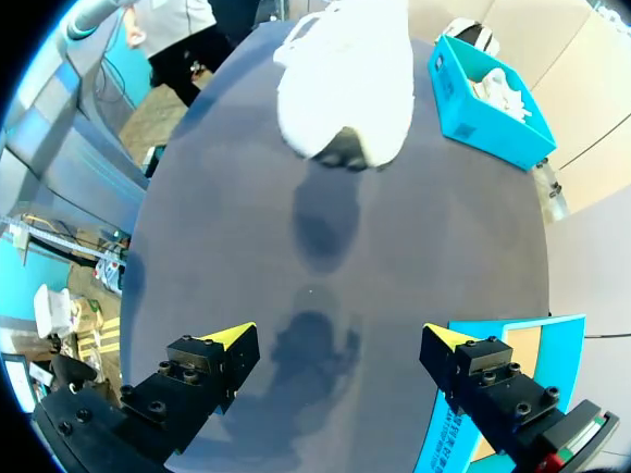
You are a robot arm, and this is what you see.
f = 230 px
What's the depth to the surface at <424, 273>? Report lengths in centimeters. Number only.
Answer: 35.4
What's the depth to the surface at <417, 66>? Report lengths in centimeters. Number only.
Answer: 52.4
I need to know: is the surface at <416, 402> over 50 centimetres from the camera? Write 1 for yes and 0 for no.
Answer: 0
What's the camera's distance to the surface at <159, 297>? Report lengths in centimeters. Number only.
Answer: 34.8
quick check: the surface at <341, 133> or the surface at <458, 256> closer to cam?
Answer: surface at <341, 133>
